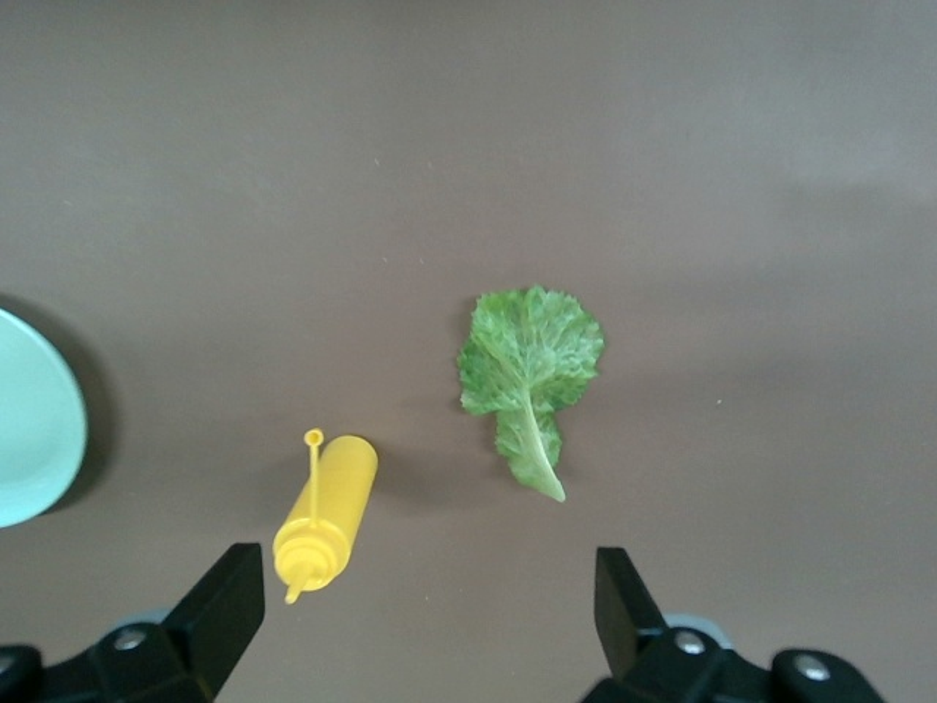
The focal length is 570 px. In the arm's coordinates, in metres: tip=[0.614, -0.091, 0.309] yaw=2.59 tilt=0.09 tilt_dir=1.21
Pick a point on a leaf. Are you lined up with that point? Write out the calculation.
Leaf: at (527, 368)
Going straight down, the gripper lands at: (448, 349)
Offset right in the picture ≈ 0.063 m
Offset up in the picture ≈ -0.013 m
Picture right, in the arm's axes = (cos(yaw), sin(yaw)) = (cos(2.59), sin(2.59)) = (-0.852, 0.524)
Picture up, in the arm's axes = (-sin(yaw), cos(yaw)) = (-0.524, -0.852)
Move = offset right × picture right + offset up × picture up = 0.063 × (-0.852, 0.524) + (-0.013) × (-0.524, -0.852) = (-0.047, 0.044) m
Target = tip + move = (0.614, -0.091) + (-0.047, 0.044) = (0.567, -0.047) m
Length of the move = √((-0.047)² + 0.044²) = 0.064 m
Lined up (within 0.02 m)? 0.064 ≥ 0.02, so no
